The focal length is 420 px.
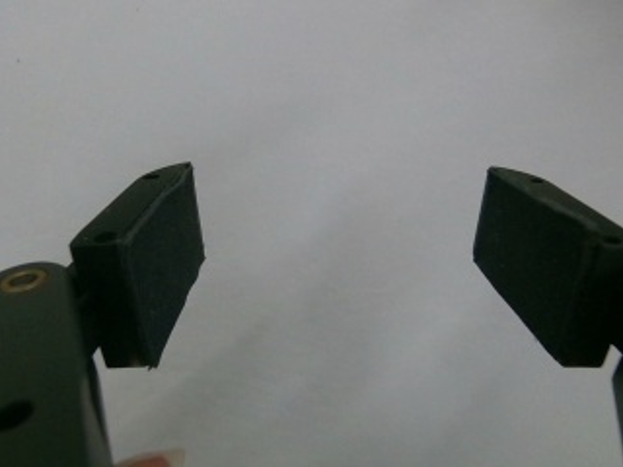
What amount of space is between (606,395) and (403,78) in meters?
0.17

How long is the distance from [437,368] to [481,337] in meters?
0.02

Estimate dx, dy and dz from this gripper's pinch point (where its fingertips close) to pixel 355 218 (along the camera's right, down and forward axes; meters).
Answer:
(0.013, -0.002, 0.071)

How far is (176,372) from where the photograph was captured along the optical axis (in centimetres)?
14.5

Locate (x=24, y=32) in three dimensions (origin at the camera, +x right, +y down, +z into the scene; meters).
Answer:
(-0.144, -0.101, 0.211)

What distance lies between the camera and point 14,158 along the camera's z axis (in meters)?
0.18

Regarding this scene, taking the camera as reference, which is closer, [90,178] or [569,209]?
[569,209]

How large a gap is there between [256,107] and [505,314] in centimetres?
14.2

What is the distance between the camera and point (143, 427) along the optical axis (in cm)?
13.6

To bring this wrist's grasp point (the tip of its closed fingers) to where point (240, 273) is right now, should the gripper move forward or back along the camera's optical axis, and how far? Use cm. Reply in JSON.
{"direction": "forward", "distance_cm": 5.6}

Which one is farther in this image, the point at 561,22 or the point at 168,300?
the point at 561,22

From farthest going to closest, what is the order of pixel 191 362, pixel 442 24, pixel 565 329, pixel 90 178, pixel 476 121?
1. pixel 442 24
2. pixel 476 121
3. pixel 90 178
4. pixel 191 362
5. pixel 565 329

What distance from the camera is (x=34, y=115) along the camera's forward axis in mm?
189

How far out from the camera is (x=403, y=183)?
0.618 feet

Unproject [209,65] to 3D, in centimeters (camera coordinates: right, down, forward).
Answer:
(-5.1, -8.4, 21.1)

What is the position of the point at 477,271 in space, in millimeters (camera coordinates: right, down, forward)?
(68, 16, 172)

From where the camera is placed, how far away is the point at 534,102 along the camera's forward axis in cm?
21.8

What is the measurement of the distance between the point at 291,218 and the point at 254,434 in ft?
0.27

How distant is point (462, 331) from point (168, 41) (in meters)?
0.20

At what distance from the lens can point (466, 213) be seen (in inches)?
7.26

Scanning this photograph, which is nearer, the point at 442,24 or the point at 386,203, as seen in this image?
the point at 386,203

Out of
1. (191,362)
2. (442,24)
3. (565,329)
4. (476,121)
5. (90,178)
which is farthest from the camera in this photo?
(442,24)

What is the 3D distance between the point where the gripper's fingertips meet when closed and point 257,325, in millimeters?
65

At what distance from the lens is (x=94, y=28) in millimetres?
217

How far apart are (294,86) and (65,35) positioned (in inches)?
4.68

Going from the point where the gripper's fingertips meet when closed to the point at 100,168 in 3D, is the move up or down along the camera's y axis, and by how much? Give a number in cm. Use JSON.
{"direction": "up", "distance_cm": 2.3}

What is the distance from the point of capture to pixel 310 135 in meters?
0.20
